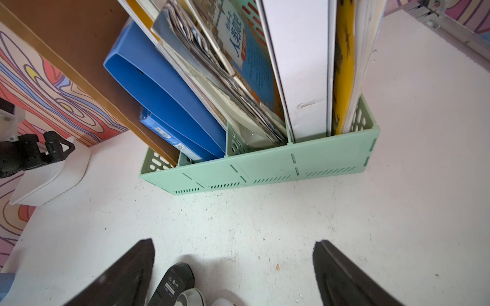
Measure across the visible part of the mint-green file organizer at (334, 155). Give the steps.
Actual size: about 32.4 cm
Edges: (148, 181), (379, 129)
Apparent size = sqrt((379 - 148)^2 + (181 - 129)^2) = 237 px
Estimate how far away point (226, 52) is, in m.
0.186
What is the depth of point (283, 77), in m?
0.154
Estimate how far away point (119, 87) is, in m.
0.185
